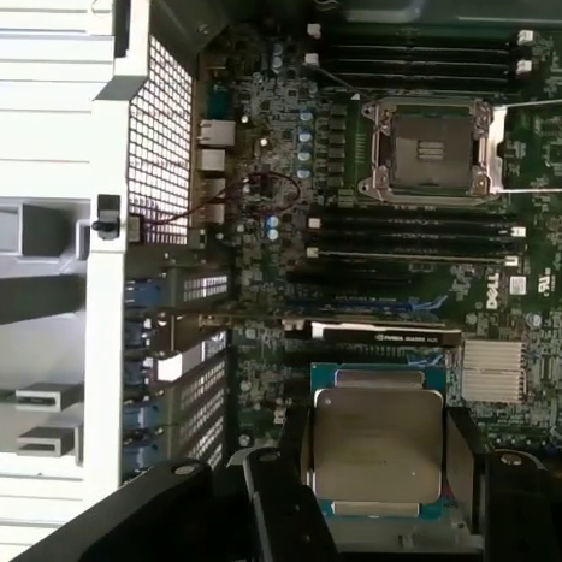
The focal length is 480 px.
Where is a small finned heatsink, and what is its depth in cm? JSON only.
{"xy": [491, 370], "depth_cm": 34.6}
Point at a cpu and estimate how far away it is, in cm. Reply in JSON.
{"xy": [377, 447], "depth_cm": 15.7}
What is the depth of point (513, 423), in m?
0.352
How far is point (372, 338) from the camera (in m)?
0.283
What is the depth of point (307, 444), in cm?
14.4
